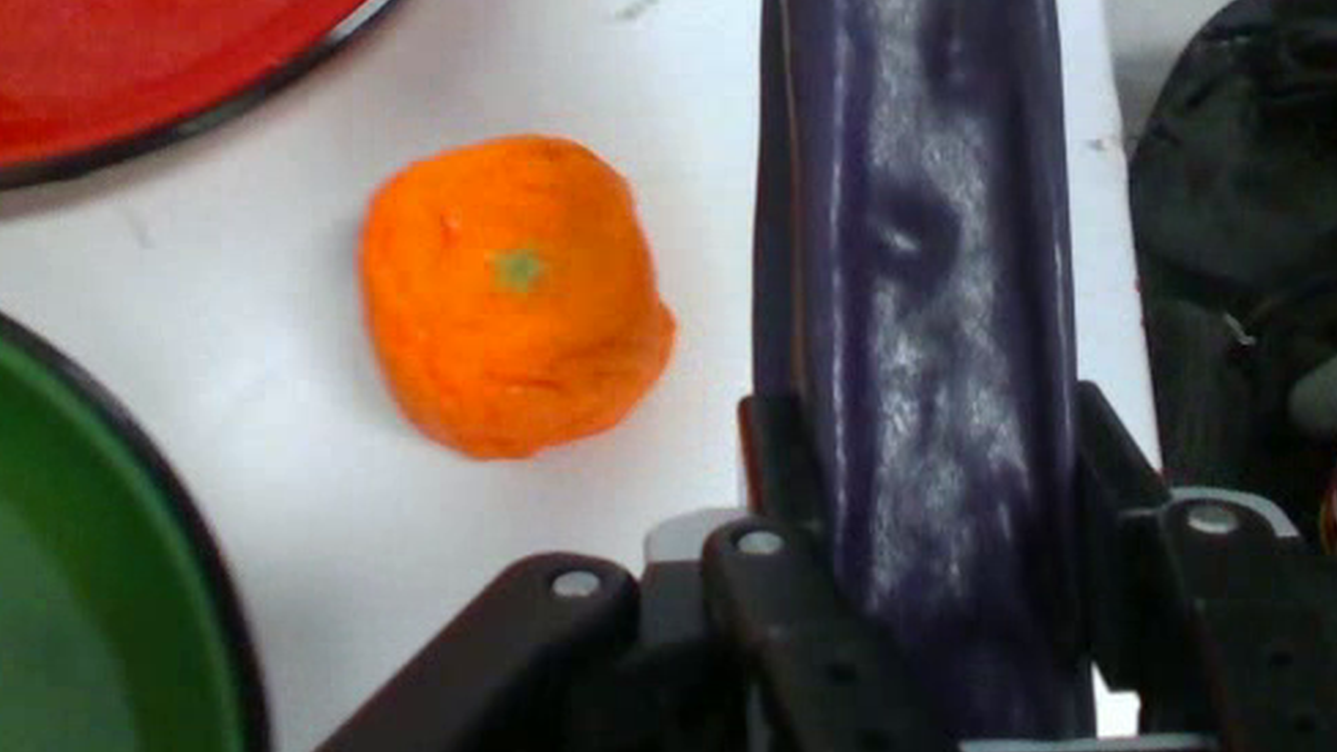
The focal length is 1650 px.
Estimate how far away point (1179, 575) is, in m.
0.137
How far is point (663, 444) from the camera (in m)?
0.333
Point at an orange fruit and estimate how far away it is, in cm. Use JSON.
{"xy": [523, 326], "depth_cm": 29.0}
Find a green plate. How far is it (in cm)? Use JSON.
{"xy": [23, 701], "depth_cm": 31.5}
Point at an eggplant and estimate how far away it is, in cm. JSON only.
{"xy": [911, 181], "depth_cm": 17.5}
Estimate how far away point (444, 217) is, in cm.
29.4
